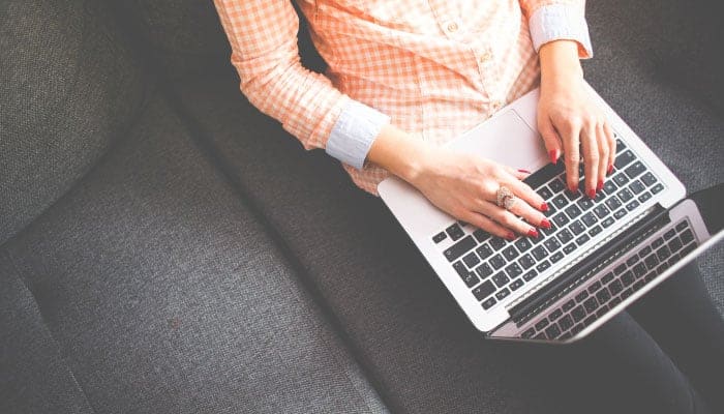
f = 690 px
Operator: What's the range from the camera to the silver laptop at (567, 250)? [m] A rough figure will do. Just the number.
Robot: 0.87
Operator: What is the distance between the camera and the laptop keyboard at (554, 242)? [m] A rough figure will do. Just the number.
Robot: 0.87
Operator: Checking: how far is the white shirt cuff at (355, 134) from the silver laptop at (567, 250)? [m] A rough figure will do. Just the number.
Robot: 0.31
